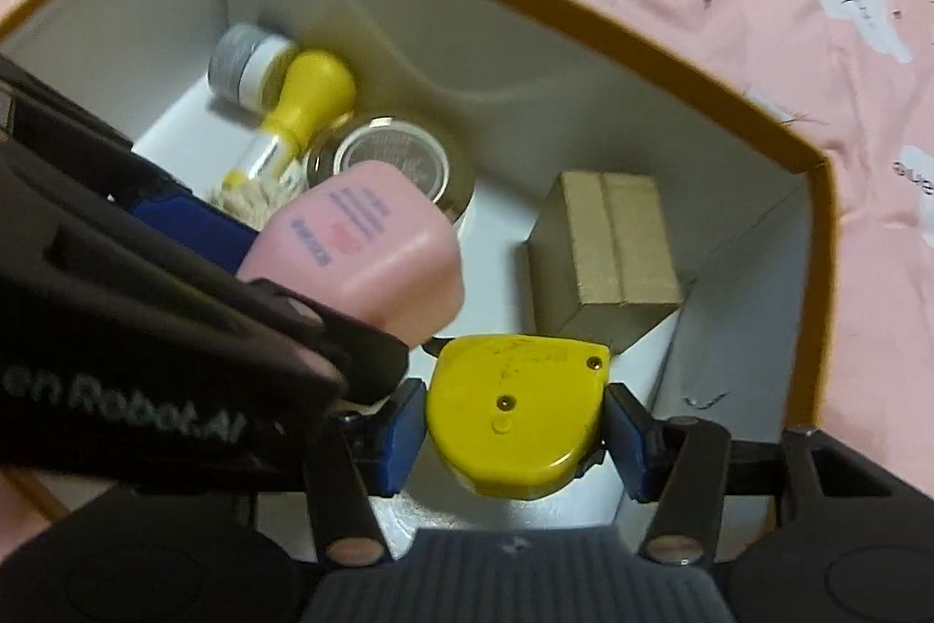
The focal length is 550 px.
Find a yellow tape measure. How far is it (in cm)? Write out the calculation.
Pixel: (515, 419)
Edges: (426, 404), (599, 427)
Apparent size = sqrt((599 - 426)^2 + (427 - 404)^2) = 175 px
True size ≈ 4.2 cm
Depth = focal length * true size / apparent size = 550 * 4.2 / 175 = 13.2 cm
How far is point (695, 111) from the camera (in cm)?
19.6
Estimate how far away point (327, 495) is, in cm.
6.9
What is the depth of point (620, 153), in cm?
22.7
